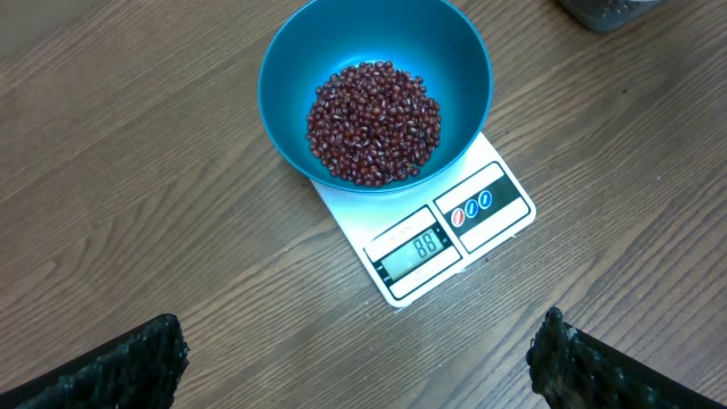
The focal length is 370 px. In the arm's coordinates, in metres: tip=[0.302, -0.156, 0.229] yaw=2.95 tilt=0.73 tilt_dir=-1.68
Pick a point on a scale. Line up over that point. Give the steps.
Scale: at (420, 231)
Spot straight below the gripper: (383, 315)
Error right in the image ≈ 0.034 m
Error up in the image ≈ 0.070 m
Image right, in the arm's axes = (cos(yaw), sin(yaw)) = (cos(2.95), sin(2.95)) = (-0.982, 0.190)
Image up, in the arm's axes = (-sin(yaw), cos(yaw)) = (-0.190, -0.982)
Move = error right × image right + error up × image up = 0.034 × (-0.982, 0.190) + 0.070 × (-0.190, -0.982) = (-0.047, -0.062) m
Goal = tip + move = (0.302, -0.156) + (-0.047, -0.062) = (0.255, -0.218) m
Distance to move = √((-0.047)² + (-0.062)²) = 0.078 m
Lined up to begin with (within 0.02 m)? 0.078 ≥ 0.02, so no
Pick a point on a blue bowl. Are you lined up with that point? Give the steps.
Blue bowl: at (417, 33)
Spot straight below the gripper: (383, 315)
Error right in the image ≈ 0.032 m
Error up in the image ≈ 0.224 m
Image right, in the arm's axes = (cos(yaw), sin(yaw)) = (cos(2.95), sin(2.95)) = (-0.982, 0.190)
Image up, in the arm's axes = (-sin(yaw), cos(yaw)) = (-0.190, -0.982)
Move = error right × image right + error up × image up = 0.032 × (-0.982, 0.190) + 0.224 × (-0.190, -0.982) = (-0.074, -0.214) m
Goal = tip + move = (0.302, -0.156) + (-0.074, -0.214) = (0.228, -0.370) m
Distance to move = √((-0.074)² + (-0.214)²) = 0.226 m
Lined up (within 0.02 m)? 0.226 ≥ 0.02, so no
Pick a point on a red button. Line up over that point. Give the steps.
Red button: at (458, 215)
Spot straight below the gripper: (383, 315)
Error right in the image ≈ 0.066 m
Error up in the image ≈ 0.083 m
Image right, in the arm's axes = (cos(yaw), sin(yaw)) = (cos(2.95), sin(2.95)) = (-0.982, 0.190)
Image up, in the arm's axes = (-sin(yaw), cos(yaw)) = (-0.190, -0.982)
Move = error right × image right + error up × image up = 0.066 × (-0.982, 0.190) + 0.083 × (-0.190, -0.982) = (-0.081, -0.069) m
Goal = tip + move = (0.302, -0.156) + (-0.081, -0.069) = (0.221, -0.225) m
Distance to move = √((-0.081)² + (-0.069)²) = 0.106 m
Lined up to begin with (within 0.02 m)? 0.106 ≥ 0.02, so no
